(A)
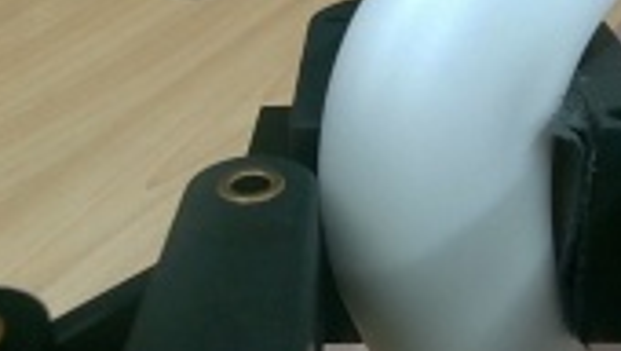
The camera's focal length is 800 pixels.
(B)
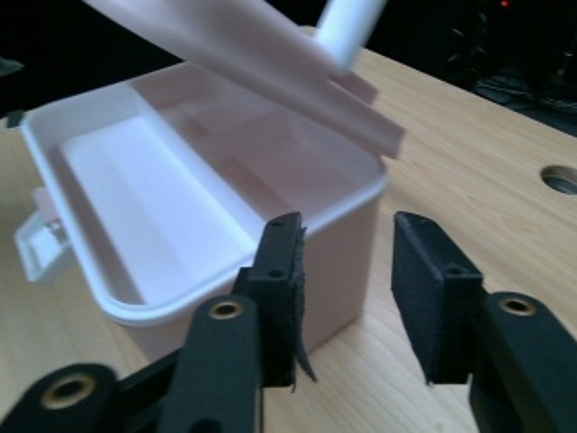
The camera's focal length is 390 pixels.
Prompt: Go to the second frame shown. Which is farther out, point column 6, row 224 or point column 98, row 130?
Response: point column 6, row 224

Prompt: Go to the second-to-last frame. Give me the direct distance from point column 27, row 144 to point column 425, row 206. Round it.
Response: approx. 33 cm

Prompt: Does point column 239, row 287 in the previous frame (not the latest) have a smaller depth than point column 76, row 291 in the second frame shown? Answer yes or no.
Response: yes

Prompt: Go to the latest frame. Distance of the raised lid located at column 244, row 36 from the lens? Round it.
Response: approx. 12 cm

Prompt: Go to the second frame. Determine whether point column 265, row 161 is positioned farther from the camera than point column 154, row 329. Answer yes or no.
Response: yes

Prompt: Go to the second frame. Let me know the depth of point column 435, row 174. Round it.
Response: approx. 41 cm

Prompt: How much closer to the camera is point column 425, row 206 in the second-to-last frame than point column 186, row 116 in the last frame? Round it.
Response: 23 cm

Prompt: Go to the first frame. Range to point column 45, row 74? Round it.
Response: approx. 41 cm

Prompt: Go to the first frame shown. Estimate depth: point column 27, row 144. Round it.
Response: approx. 38 cm

